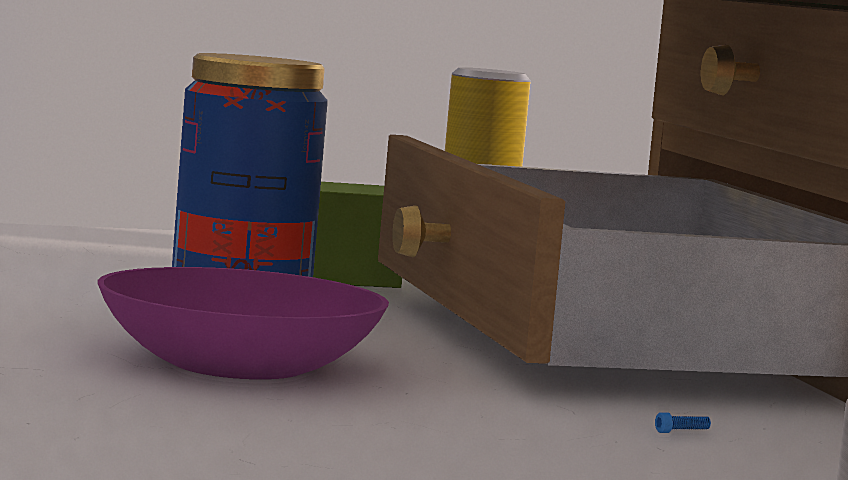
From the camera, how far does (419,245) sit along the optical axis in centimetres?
110.6

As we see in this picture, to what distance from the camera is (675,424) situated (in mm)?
940

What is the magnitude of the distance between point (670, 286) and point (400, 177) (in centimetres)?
27.4

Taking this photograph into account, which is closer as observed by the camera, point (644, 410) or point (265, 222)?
point (644, 410)

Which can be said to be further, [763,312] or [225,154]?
[225,154]

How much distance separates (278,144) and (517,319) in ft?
0.704

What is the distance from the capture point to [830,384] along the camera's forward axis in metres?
1.070

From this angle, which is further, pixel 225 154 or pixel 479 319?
pixel 225 154

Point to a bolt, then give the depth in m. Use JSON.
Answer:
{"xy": [680, 422], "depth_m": 0.942}

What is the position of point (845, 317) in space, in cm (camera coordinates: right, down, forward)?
(20.6, 3.8, 102.1)

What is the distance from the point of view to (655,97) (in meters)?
1.298

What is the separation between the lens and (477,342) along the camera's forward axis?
1.131m

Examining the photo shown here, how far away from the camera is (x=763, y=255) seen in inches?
39.56

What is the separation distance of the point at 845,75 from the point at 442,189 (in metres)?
0.228

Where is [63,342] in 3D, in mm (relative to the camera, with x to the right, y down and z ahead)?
(-177, 50, 1027)

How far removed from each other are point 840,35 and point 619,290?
18.5 centimetres

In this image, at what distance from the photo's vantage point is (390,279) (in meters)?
1.295

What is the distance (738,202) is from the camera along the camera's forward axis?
125.6 centimetres
